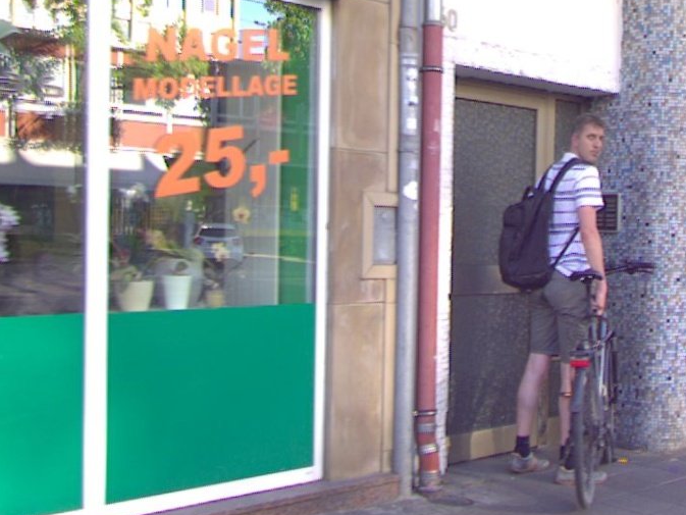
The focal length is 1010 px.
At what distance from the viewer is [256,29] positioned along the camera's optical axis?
464cm

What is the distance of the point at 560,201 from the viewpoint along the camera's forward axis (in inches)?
217

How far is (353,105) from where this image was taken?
4928 millimetres

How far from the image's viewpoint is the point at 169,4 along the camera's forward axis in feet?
21.4

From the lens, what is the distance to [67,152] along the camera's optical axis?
771cm

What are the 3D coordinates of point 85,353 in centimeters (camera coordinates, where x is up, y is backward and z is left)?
(-37, -417, 103)

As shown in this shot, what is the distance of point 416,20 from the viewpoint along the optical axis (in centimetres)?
512

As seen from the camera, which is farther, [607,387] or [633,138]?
[633,138]

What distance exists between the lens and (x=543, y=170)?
226 inches

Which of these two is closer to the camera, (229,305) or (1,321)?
(1,321)

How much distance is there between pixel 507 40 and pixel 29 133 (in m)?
4.30

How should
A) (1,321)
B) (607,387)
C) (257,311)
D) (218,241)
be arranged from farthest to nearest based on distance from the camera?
(607,387)
(218,241)
(257,311)
(1,321)

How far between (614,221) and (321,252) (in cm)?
240

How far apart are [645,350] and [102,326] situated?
3.54 m

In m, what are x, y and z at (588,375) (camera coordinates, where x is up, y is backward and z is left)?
(-0.60, -5.26, -1.30)

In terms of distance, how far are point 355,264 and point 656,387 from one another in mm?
2422

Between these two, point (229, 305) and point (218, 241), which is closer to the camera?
point (218, 241)

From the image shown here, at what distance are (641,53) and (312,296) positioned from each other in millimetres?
2794

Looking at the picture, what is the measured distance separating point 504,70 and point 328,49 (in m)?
1.35

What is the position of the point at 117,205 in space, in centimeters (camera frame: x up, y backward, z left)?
(24, -490, 106)

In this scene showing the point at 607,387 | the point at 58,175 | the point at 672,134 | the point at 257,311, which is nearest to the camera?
the point at 257,311

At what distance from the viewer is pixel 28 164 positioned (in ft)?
27.3

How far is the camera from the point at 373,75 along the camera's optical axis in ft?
16.4
